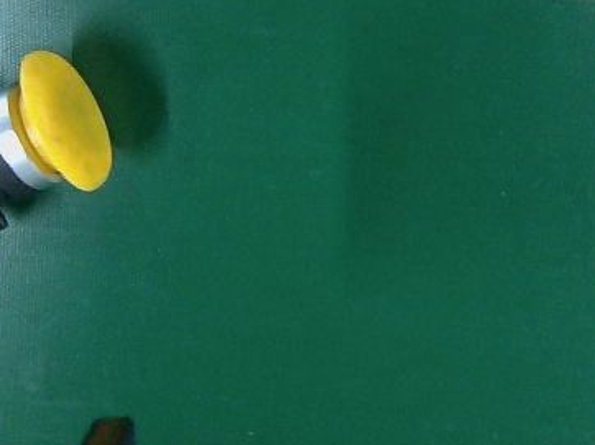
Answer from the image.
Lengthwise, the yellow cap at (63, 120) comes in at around 39mm.
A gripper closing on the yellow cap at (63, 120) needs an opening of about 21mm.
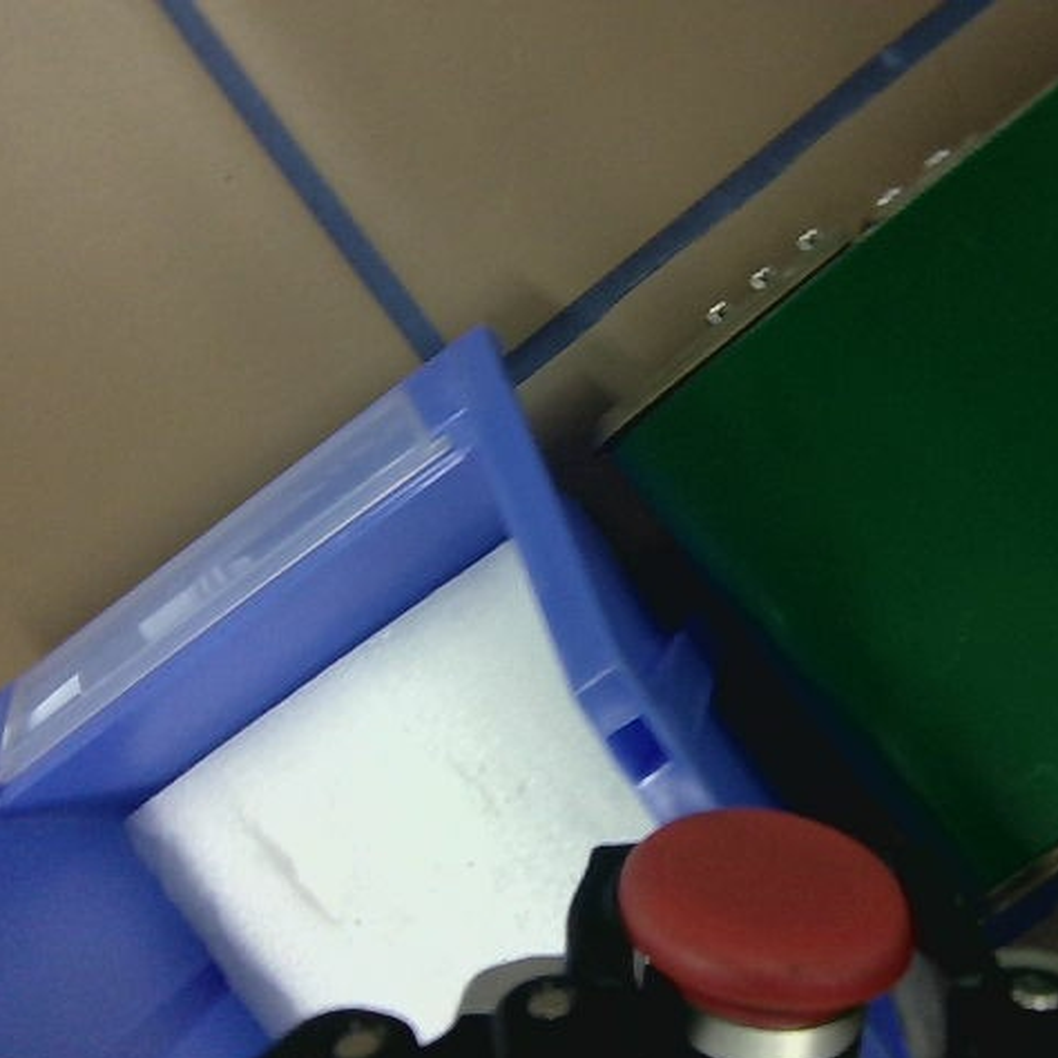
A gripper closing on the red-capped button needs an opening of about 36mm.
